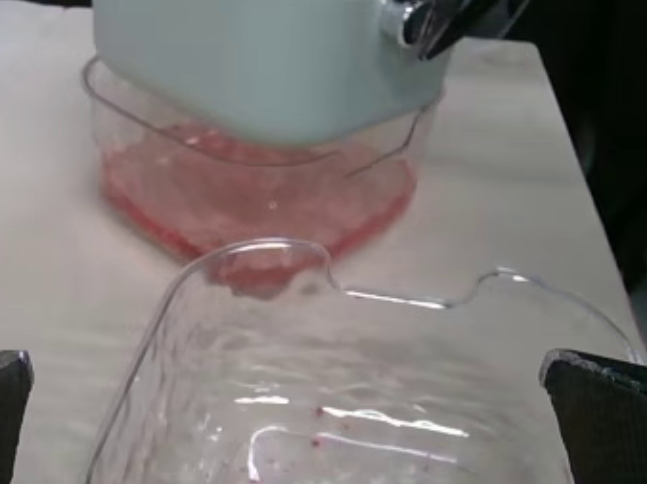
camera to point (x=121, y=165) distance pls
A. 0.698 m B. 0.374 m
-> B.
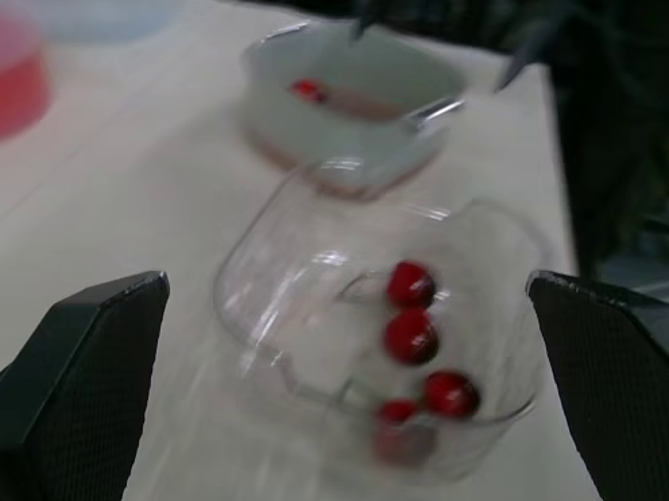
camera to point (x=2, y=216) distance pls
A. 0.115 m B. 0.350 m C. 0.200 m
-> B.
